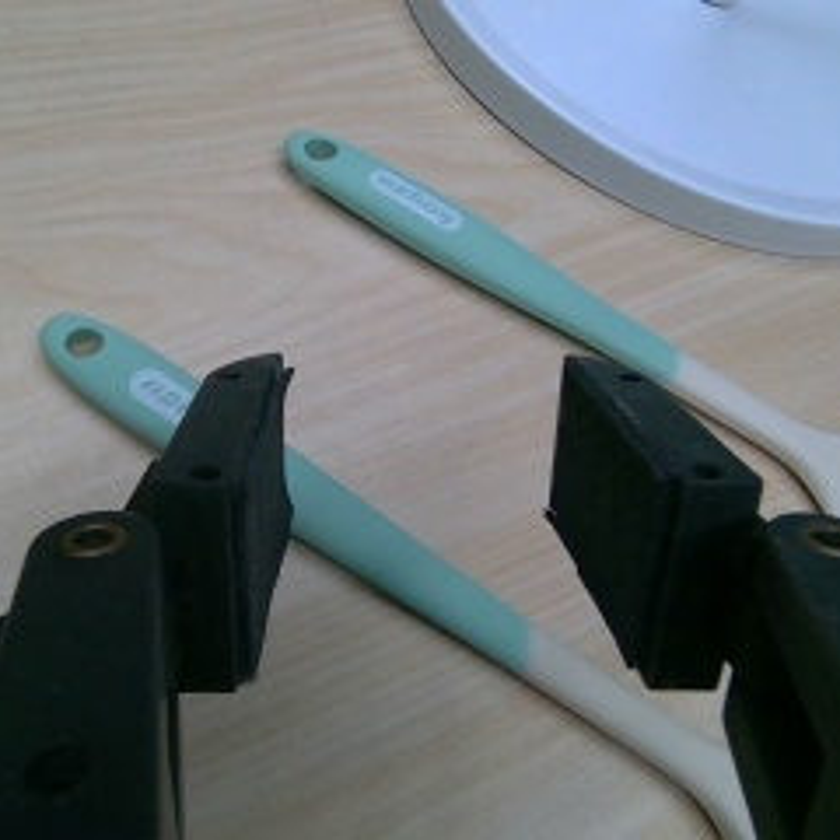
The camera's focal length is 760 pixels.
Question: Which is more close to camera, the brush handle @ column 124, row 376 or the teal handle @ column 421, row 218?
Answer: The brush handle is closer.

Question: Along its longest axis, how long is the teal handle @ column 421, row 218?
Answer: Approximately 4.2 in.

